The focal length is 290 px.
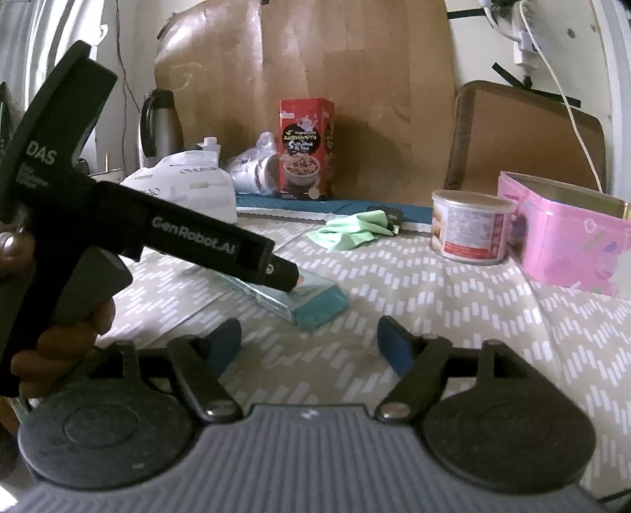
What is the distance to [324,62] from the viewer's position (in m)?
0.521

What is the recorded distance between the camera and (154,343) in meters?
0.147

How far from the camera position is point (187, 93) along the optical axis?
64.9cm

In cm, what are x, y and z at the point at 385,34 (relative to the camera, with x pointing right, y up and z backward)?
(15.2, 44.3, -45.3)

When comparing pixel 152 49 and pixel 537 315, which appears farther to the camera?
pixel 152 49

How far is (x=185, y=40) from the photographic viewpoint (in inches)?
23.05

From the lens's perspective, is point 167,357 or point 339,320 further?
point 339,320

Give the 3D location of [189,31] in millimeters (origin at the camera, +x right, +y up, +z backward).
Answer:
(-326, 604, -573)

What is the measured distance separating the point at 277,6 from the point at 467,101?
1.544 feet

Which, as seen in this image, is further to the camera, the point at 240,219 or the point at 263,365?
the point at 240,219

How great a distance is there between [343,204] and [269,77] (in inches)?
14.15

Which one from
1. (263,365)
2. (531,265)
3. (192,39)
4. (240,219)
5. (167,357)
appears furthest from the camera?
(192,39)

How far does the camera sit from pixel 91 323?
11.6 centimetres

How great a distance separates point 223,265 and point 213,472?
93 mm

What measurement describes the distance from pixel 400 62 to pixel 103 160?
0.834 m

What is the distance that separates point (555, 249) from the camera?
183 mm

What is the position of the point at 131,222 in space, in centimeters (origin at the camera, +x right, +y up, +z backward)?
(-6.8, 1.2, -9.7)

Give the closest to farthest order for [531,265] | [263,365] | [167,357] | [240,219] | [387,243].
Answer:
[167,357] < [263,365] < [531,265] < [387,243] < [240,219]

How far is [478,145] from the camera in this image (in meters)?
0.464

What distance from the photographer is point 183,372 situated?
69 mm

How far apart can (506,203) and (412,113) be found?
0.360 metres

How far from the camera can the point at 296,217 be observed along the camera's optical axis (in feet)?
1.300

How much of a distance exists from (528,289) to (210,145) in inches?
23.77
